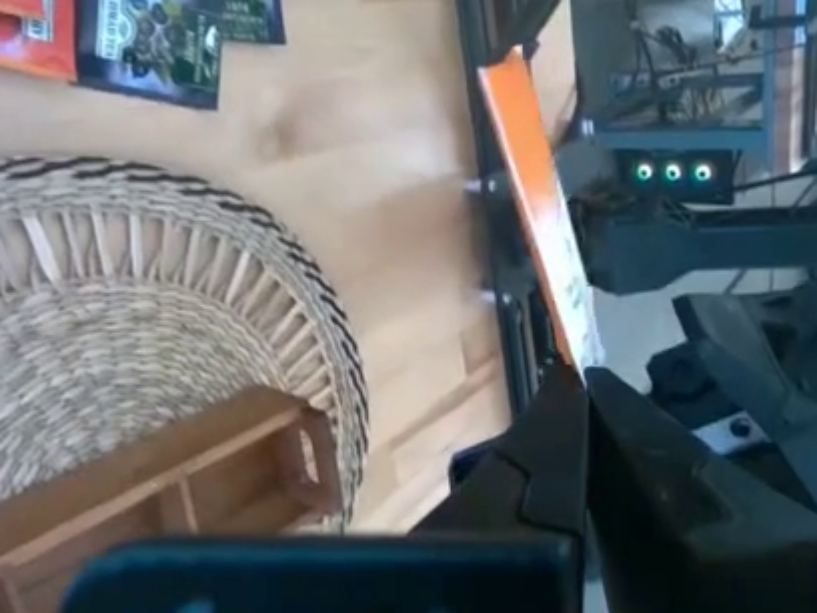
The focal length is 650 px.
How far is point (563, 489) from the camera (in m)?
0.064
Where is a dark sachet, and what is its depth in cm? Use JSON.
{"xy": [149, 41], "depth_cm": 33.4}
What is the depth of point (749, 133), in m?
1.920
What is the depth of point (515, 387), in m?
0.669
